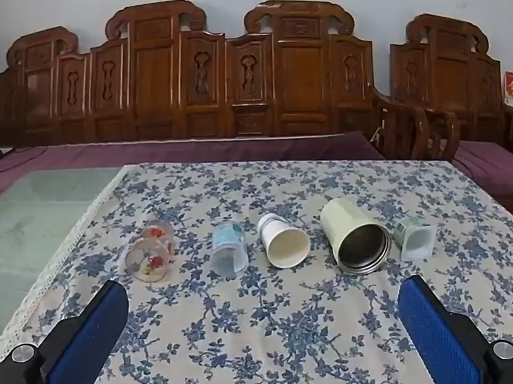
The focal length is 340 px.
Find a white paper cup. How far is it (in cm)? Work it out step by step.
Position in the image: (282, 241)
Opposite edges: (268, 261), (291, 224)
Size in the image = √((291 - 268)² + (261 - 224)²) = 44 px
True size ≈ 6.7 cm
Distance from the camera = focal length · true size / size in the image = 340 · 6.7 / 44 = 51.8 cm
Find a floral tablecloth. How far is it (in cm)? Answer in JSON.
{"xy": [265, 361], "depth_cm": 35.8}
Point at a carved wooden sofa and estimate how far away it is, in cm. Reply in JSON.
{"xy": [210, 88], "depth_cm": 150.6}
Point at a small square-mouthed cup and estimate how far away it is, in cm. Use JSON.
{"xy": [415, 239], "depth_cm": 51.7}
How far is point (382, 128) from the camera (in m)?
1.359
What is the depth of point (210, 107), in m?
1.510
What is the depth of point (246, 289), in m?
0.477
